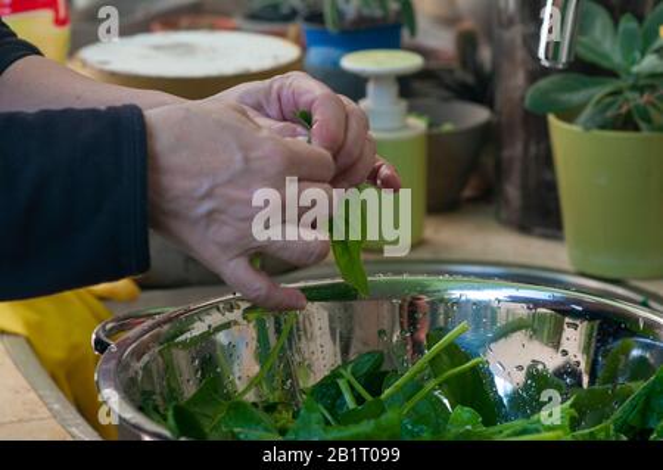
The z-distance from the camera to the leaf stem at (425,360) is 1.4 m.
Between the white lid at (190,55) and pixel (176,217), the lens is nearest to pixel (176,217).
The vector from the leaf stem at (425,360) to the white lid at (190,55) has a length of 0.8 m.
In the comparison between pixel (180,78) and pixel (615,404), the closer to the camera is pixel (615,404).
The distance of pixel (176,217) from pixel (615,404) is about 0.3 m.
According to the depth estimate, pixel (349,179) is 1.4 m from the camera.
